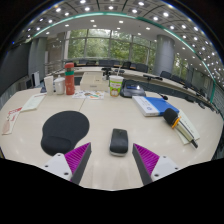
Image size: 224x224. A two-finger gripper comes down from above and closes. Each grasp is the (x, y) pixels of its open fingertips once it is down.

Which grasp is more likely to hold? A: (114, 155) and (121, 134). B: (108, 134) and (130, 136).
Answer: B

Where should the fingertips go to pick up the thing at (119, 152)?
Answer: [[107, 140], [130, 142]]

